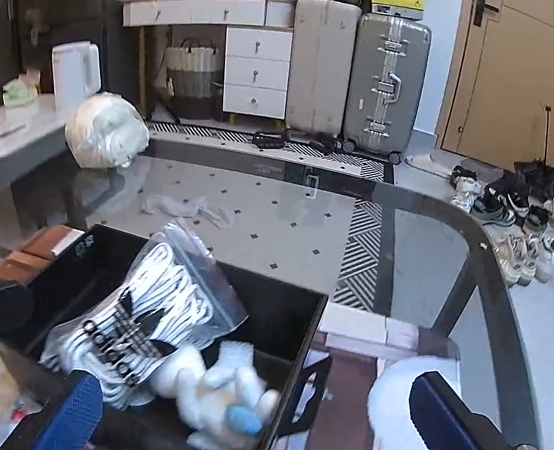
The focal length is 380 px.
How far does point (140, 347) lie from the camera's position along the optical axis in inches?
7.54

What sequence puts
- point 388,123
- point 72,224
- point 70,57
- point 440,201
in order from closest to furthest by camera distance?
point 72,224, point 440,201, point 70,57, point 388,123

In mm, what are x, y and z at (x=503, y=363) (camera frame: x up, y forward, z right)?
(-120, 282, 212)

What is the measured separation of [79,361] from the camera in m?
0.173

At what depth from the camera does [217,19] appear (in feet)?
5.627

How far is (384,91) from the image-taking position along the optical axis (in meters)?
1.681

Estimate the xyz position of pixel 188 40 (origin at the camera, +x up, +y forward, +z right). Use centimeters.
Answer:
(120.1, 215.4, -54.6)

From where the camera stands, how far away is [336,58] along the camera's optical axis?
5.519ft

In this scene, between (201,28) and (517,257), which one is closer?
(517,257)

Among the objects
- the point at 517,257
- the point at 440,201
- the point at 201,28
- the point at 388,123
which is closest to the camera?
the point at 440,201

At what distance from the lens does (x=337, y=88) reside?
5.786 ft

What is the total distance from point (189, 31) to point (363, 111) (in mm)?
1265

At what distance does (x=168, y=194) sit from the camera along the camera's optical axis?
46.7 cm

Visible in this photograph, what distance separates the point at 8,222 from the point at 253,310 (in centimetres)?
35.5

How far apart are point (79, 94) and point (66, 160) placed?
0.670m

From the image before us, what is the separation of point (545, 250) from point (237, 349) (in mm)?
1353

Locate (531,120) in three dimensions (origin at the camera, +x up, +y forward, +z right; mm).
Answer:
(711, 1906, 1599)

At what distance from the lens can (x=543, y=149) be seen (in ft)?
6.404

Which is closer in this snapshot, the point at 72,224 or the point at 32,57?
the point at 72,224

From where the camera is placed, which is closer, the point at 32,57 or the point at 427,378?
the point at 427,378

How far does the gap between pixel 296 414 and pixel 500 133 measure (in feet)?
7.970

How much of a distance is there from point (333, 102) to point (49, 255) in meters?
1.689

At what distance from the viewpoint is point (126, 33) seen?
1.975m
